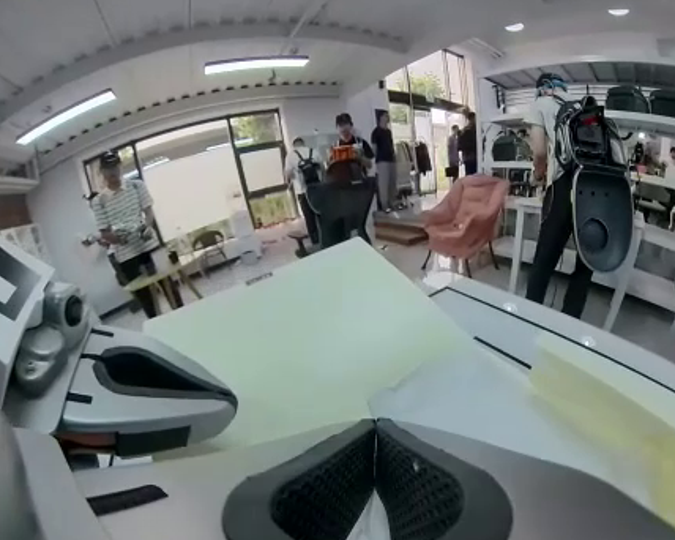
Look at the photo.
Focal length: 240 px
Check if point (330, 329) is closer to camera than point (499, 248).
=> Yes
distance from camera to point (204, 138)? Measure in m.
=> 3.78
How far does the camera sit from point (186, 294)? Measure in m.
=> 3.11
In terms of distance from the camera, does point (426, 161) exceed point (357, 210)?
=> Yes
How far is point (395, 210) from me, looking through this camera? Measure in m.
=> 4.44
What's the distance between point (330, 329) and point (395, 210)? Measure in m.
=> 4.49
